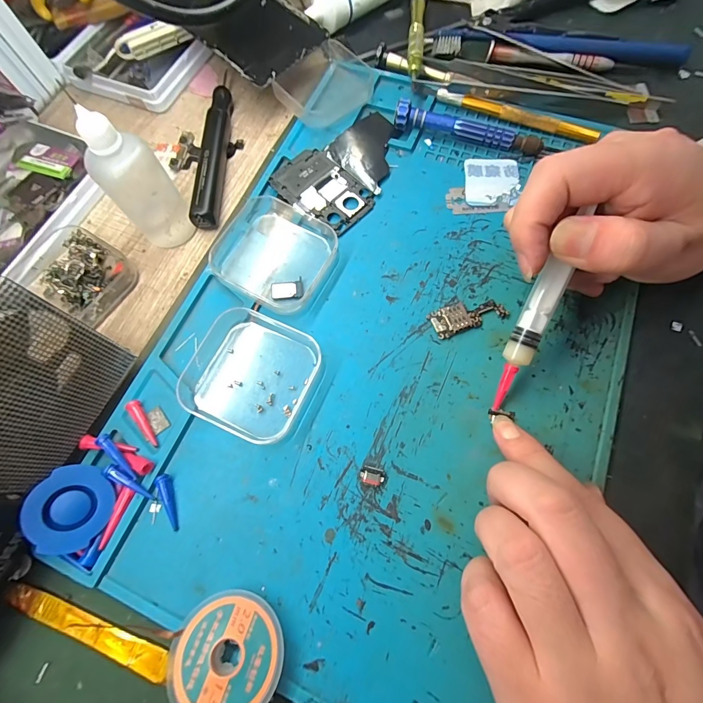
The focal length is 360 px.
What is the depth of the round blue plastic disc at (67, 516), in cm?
16.8
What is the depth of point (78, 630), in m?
0.163
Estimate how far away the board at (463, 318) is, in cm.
20.8
